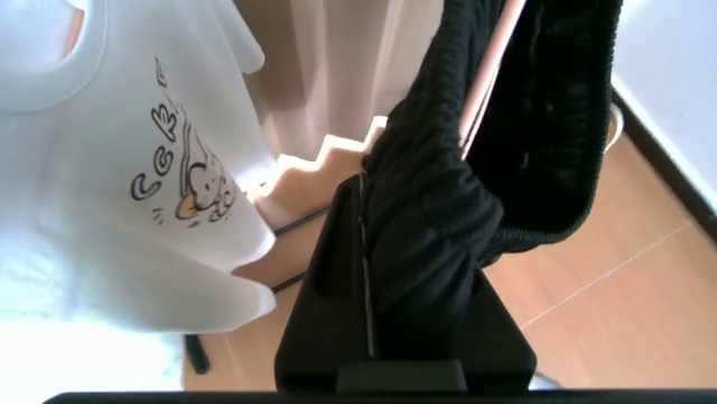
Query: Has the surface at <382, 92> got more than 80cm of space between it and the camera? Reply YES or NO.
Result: YES.
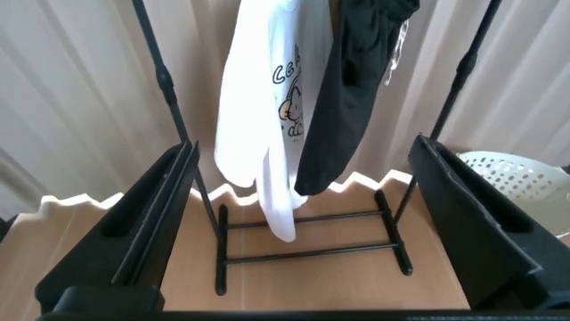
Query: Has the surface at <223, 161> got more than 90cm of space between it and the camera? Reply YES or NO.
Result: NO.
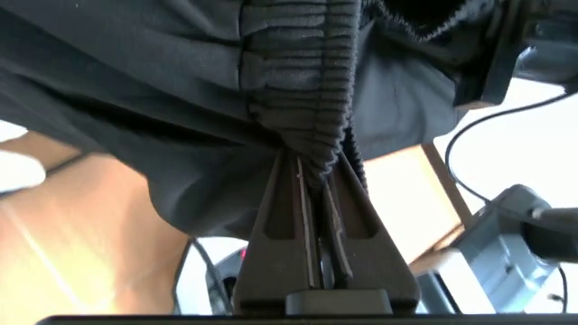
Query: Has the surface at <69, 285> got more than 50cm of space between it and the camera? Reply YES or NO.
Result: YES.
